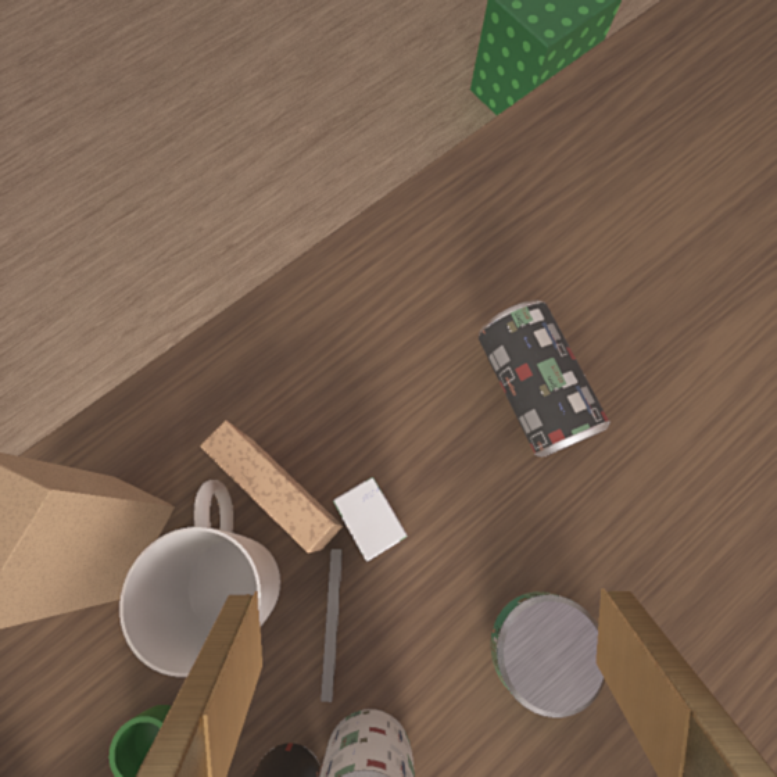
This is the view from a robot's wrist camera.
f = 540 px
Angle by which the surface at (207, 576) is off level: 0 deg
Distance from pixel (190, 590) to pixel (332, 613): 12.0 centimeters
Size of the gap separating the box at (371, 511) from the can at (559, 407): 12.9 centimeters
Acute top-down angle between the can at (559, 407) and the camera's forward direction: 25 deg
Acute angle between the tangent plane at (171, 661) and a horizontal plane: 88 deg
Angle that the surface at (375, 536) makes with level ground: 0 deg
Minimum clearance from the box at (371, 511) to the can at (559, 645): 10.0 centimeters
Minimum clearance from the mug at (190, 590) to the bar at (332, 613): 4.1 centimeters
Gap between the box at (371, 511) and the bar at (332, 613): 1.7 centimeters
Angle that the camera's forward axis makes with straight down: 15 deg
